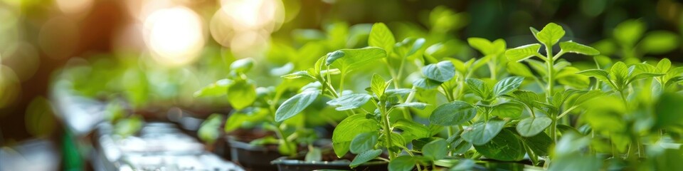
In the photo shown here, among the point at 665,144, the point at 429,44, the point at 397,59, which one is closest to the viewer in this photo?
the point at 665,144

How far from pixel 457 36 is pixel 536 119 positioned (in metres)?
1.87

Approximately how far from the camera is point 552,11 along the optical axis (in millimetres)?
2070

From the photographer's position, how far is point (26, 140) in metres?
5.17

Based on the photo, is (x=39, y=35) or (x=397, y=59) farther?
(x=39, y=35)

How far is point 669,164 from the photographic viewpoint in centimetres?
34

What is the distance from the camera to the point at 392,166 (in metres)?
0.48

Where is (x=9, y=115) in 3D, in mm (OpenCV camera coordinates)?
(-2921, 266, 5309)

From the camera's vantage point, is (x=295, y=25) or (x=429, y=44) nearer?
(x=429, y=44)

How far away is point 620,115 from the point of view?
1.19 ft

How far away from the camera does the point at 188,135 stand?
1317 mm

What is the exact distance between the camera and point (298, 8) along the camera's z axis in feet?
10.5

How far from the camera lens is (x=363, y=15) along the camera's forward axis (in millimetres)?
2420

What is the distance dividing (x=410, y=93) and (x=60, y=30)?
551cm

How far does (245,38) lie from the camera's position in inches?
176

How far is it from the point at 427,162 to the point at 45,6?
230 inches

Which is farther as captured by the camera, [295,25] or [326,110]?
[295,25]

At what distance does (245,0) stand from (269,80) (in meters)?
3.40

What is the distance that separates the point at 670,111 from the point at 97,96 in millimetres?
2119

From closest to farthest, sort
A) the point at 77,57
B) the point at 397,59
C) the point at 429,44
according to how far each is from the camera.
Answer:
the point at 397,59 < the point at 429,44 < the point at 77,57

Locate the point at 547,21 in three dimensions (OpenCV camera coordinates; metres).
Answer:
(0.72, -0.22, 2.11)

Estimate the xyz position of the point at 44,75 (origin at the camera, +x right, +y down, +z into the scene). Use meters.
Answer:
(-2.68, -0.09, 5.44)

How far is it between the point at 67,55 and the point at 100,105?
3743 mm
